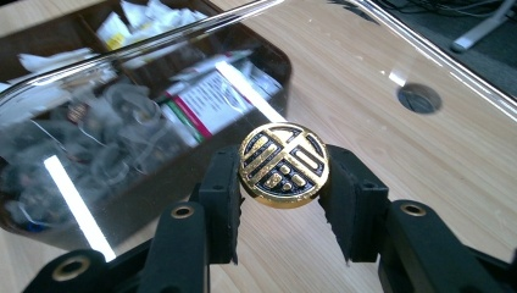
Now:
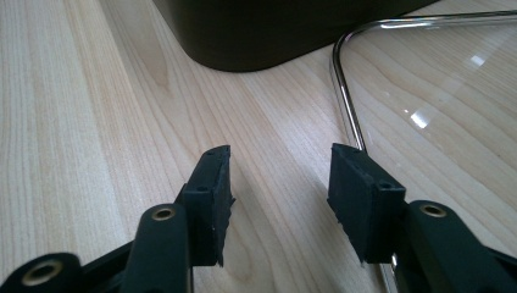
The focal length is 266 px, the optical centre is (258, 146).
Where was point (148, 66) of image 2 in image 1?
[29, 257]
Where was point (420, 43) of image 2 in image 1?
hidden
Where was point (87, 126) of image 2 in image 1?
out of view
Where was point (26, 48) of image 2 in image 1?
out of view
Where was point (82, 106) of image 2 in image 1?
out of view
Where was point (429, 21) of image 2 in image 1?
hidden
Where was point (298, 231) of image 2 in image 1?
out of view
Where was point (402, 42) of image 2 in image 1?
hidden
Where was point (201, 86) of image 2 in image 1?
hidden
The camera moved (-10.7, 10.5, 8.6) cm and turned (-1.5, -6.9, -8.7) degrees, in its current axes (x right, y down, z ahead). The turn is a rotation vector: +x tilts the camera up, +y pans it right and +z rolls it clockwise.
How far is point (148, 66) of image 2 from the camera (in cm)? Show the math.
Match in image 1: (29, 257)
Lens distortion: small
Corrected for the turn = (29, 257) rotated by (1.5, 6.9, 8.7) degrees = (70, 209)
Parallax in y = 209 − 66 = 143 px
Pixels from centre = 209 − 146 = 63 px
Depth = (focal length × move down − pixels from centre × move ahead) ÷ parallax = (266 × 10.5 − 63 × 8.6) ÷ 143 = (2793 − 541.8) ÷ 143 = 2251.2 ÷ 143 = 15.7 cm
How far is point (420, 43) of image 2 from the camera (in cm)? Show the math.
Match in image 1: hidden, so can't triangulate
Depth by eye ≈ 15.6 cm
